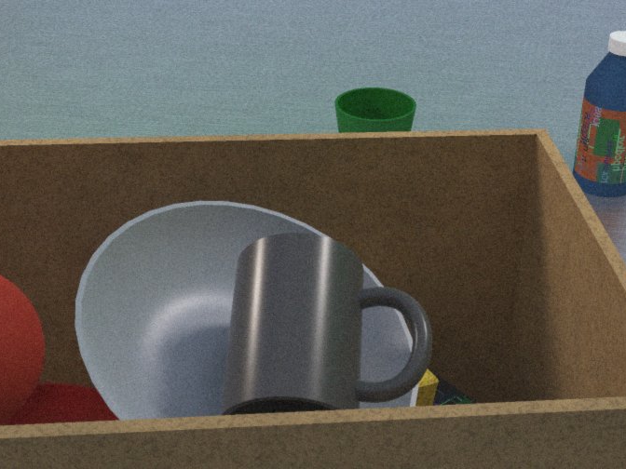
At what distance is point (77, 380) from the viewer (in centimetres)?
72.4

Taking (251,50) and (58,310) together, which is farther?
(251,50)

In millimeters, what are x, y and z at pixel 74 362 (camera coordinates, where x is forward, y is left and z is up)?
(717, 155, -83)

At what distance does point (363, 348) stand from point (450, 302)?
12.3 centimetres

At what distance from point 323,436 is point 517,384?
0.316m

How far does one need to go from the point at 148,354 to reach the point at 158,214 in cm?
7.7

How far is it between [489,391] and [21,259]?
0.324 m

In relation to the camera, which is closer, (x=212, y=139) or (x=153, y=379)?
(x=153, y=379)

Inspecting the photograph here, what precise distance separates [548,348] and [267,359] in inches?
8.15

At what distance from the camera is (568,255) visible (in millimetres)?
598

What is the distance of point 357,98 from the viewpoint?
1061 millimetres

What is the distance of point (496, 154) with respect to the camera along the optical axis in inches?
26.00

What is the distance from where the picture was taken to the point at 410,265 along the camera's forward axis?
0.697m

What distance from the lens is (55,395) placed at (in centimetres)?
60.8

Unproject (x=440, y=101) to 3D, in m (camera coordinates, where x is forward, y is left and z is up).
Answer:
(1.232, -0.143, 0.150)

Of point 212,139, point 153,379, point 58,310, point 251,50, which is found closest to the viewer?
point 153,379

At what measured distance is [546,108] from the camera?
1.220 m

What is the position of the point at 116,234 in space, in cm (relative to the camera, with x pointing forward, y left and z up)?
(57.6, 10.2, 0.0)

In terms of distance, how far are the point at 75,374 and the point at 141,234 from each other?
0.172 m

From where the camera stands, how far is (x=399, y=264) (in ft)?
2.284

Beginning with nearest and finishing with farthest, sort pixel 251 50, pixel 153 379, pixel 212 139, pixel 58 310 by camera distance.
pixel 153 379 → pixel 212 139 → pixel 58 310 → pixel 251 50

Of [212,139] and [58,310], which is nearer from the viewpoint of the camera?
[212,139]

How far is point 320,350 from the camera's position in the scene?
518 mm
